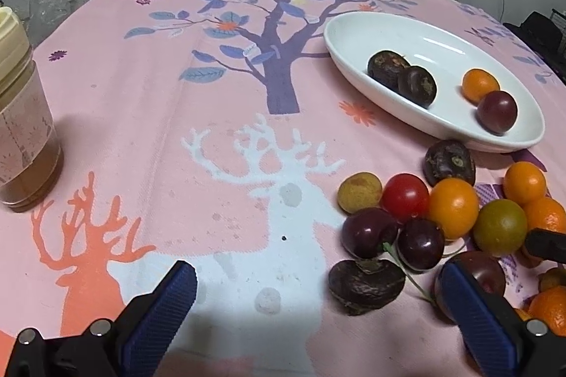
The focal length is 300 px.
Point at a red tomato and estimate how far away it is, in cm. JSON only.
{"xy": [405, 191], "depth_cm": 16.9}
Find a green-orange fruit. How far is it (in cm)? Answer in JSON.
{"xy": [500, 227], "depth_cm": 16.0}
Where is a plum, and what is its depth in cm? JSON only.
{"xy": [488, 273], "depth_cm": 13.0}
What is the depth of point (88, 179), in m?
0.156
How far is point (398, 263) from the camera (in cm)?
15.0
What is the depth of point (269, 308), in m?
0.135
